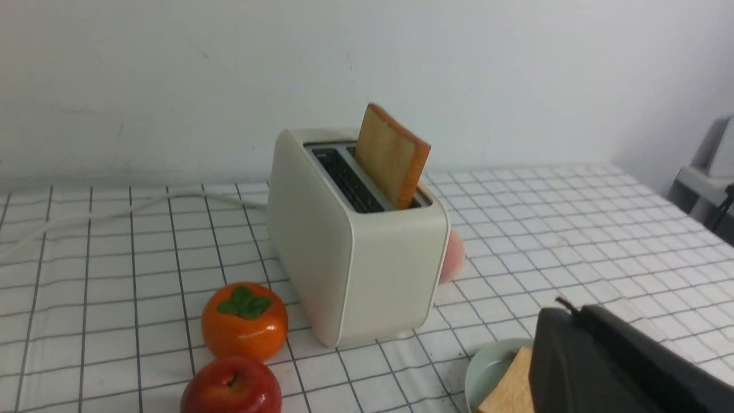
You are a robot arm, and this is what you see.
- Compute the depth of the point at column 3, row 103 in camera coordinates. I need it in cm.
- About 62.1 cm
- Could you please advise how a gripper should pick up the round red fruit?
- Gently, to avoid bruising it.
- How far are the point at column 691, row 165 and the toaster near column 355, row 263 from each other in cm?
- About 106.5 cm
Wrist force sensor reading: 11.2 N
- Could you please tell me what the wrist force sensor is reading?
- The wrist force sensor is reading 11.2 N.
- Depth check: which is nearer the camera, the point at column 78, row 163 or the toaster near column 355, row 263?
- The toaster near column 355, row 263
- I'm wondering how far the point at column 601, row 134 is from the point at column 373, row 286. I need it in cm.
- About 74.3 cm
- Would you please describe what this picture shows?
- A white toaster holding a slice of bread stands on a white tiled surface, with round red and orange produce in front of it and a plate with a bread-like piece partly hidden by a dark gripper.
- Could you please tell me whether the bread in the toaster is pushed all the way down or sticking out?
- Sticking out of the top.
